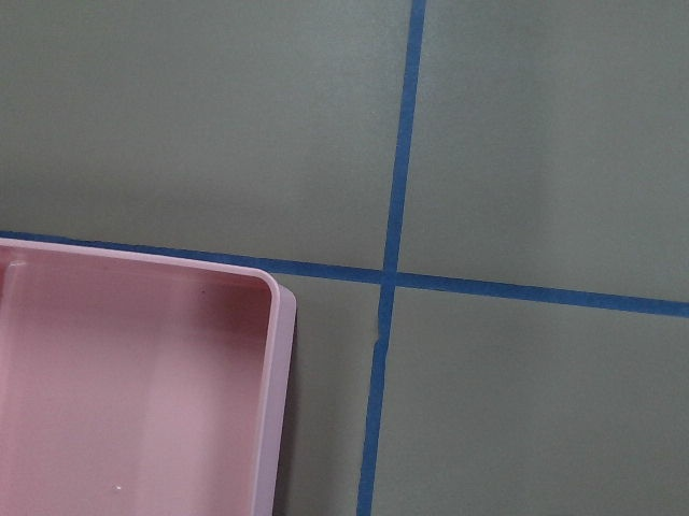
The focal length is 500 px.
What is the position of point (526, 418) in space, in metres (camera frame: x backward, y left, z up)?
(-0.341, -0.124, -0.111)

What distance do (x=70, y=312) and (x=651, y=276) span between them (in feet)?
1.367

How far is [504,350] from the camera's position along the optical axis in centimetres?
34.5

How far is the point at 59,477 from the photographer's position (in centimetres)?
36.0

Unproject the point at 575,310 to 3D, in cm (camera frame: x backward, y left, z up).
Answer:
(-34.4, -15.8, -3.7)

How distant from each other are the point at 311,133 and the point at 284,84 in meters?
0.044

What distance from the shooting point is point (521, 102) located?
35.7cm

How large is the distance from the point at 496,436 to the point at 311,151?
24.1 cm

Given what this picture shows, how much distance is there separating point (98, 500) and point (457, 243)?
316 mm

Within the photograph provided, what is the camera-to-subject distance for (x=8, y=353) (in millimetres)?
370

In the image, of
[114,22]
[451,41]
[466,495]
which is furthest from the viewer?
[114,22]

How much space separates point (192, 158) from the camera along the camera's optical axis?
1.227 ft

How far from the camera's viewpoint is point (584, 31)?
1.171 feet

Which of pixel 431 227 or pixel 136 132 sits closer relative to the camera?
pixel 431 227

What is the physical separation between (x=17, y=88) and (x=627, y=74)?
45.9cm

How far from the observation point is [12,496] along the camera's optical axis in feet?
1.185

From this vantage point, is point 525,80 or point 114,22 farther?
point 114,22

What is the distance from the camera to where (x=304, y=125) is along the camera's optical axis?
36.9 centimetres

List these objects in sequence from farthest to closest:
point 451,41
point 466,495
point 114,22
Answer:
point 114,22 → point 451,41 → point 466,495

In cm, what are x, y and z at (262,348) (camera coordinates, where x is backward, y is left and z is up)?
(-35.8, 6.0, -6.7)

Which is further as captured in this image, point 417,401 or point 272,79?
point 272,79

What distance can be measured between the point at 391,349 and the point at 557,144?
0.187 meters

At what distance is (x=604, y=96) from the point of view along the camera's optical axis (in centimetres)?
35.2
